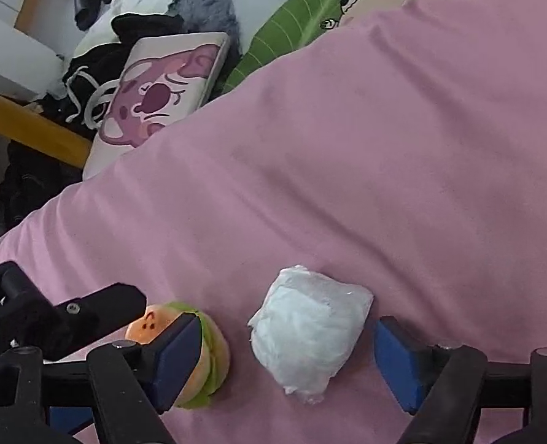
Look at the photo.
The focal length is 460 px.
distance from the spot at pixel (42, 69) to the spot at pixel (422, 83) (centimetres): 152.7
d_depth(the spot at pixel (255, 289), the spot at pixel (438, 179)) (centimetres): 3.5
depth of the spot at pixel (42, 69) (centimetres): 135.3
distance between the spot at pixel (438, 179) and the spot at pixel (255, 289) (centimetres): 8.6
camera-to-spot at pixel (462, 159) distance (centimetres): 15.1
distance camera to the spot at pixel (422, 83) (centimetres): 16.7
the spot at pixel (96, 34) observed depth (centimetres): 131.2
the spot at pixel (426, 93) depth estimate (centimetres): 16.6
